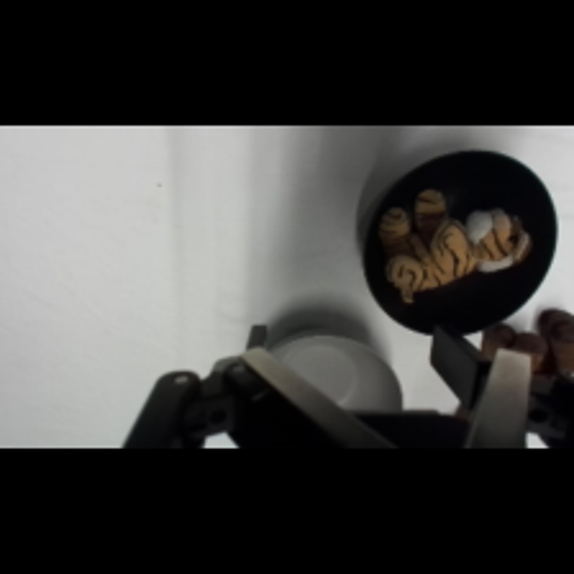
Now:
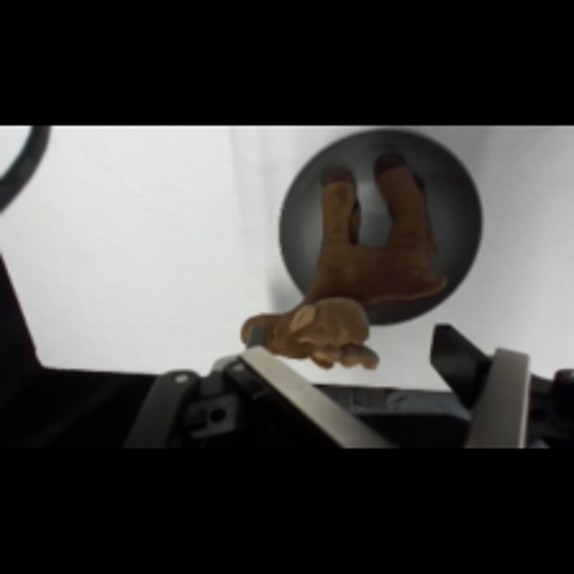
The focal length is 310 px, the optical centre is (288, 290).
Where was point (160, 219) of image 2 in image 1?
[120, 343]
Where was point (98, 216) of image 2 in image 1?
[48, 330]
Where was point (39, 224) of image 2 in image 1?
out of view
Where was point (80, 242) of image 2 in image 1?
[20, 350]
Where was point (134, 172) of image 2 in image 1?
[98, 300]
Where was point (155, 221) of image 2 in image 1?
[114, 344]
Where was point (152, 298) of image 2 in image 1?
[99, 410]
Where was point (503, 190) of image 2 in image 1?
[414, 364]
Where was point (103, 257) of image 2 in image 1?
[47, 368]
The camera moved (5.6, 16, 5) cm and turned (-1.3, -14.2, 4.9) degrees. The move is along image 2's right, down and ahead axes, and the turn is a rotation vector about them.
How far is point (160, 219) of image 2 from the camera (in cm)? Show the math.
Match in image 1: (120, 343)
Lens distortion: small
Without the rotation = (120, 343) rotated by (1.3, 14.2, -4.9) degrees = (214, 341)
Parallax in y = 341 − 219 = 122 px
Pixels from centre = 341 − 290 = 51 px
Depth = (focal length × move down − pixels from centre × move ahead) ÷ parallax = (310 × 16 − 51 × 5) ÷ 122 = (4960 − 255) ÷ 122 = 4705 ÷ 122 = 38.6 cm
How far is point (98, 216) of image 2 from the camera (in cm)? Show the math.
Match in image 1: (48, 330)
Lens distortion: small
Without the rotation = (48, 330) rotated by (1.3, 14.2, -4.9) degrees = (157, 332)
Parallax in y = 332 − 216 = 116 px
Pixels from centre = 332 − 290 = 42 px
Depth = (focal length × move down − pixels from centre × move ahead) ÷ parallax = (310 × 16 − 42 × 5) ÷ 116 = (4960 − 210) ÷ 116 = 4750 ÷ 116 = 40.9 cm
